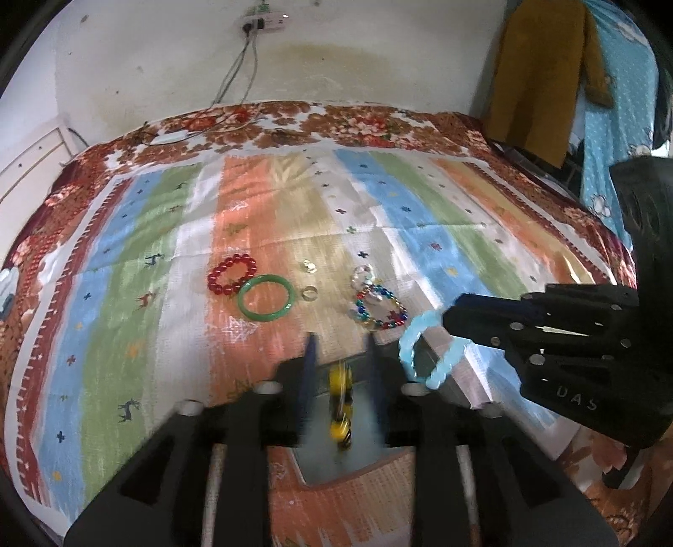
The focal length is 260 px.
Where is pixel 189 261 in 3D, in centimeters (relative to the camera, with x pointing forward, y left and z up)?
(34.4, 23.1, 2.4)

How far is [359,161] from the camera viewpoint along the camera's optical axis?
668 millimetres

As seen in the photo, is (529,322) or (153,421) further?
(153,421)

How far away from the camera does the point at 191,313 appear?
283 mm

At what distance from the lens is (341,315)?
0.32 metres

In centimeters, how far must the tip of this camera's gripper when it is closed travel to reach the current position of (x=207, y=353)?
19.5

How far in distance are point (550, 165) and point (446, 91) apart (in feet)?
2.06

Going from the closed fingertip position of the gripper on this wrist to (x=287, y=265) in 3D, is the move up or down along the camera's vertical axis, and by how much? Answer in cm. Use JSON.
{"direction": "up", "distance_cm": 5.3}

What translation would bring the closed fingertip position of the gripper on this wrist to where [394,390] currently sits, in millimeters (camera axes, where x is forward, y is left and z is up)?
(-55, -17, -1)

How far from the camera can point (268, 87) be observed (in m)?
0.80

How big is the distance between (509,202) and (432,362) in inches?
27.73

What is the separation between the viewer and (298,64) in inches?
29.80

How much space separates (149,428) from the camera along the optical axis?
0.565 feet

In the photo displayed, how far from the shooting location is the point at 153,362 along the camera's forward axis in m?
0.23

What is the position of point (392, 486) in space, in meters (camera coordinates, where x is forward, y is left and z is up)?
(0.174, -0.046, -0.188)

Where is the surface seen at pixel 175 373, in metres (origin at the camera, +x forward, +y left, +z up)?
(0.224, 0.179, -0.103)

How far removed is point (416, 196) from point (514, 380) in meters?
0.44

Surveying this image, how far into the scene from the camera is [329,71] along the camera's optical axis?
813 mm

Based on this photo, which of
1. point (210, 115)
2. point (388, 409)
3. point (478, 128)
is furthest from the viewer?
point (478, 128)

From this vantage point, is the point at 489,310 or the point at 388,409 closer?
the point at 388,409

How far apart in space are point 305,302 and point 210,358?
135mm

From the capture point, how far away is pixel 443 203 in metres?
0.56

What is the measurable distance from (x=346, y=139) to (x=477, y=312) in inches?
32.18

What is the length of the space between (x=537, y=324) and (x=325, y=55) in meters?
1.13

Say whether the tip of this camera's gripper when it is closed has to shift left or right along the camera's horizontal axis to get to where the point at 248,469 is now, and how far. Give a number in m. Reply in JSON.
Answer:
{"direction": "left", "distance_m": 0.021}

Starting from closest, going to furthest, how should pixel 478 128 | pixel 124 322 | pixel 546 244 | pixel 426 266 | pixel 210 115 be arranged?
1. pixel 124 322
2. pixel 426 266
3. pixel 546 244
4. pixel 210 115
5. pixel 478 128
